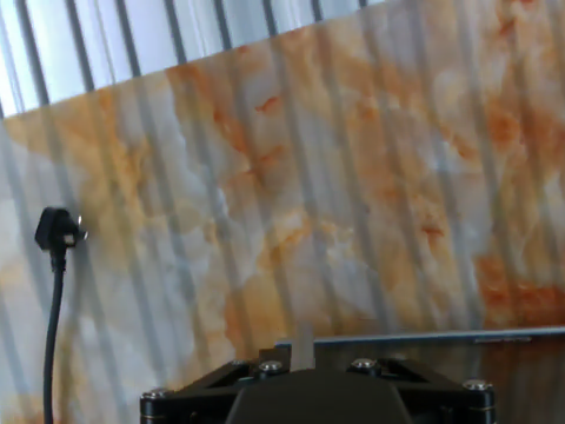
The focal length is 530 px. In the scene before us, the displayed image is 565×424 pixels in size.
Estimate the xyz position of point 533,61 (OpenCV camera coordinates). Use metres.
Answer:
(0.215, -0.129, 0.445)

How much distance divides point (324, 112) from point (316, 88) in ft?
0.069

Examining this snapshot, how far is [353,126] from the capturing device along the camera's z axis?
0.455 meters

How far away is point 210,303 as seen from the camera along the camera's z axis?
47.1 centimetres

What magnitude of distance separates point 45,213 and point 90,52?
0.139 meters

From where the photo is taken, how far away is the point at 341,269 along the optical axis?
46.4 centimetres

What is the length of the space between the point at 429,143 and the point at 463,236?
0.087 meters

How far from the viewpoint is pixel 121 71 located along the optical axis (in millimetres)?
461

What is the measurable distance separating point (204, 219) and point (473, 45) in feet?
0.903

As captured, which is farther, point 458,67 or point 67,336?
point 67,336

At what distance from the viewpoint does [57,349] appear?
480 millimetres

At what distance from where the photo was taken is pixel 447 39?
1.468 feet

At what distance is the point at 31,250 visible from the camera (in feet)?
1.556

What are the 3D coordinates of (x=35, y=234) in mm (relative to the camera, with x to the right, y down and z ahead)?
(-201, 19, 451)

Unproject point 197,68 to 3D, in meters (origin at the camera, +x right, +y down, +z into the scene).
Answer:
(-0.072, -0.121, 0.458)

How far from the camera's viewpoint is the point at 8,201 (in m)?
0.472

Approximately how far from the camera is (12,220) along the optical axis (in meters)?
0.473

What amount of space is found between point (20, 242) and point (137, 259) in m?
0.099

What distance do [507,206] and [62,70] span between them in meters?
0.397
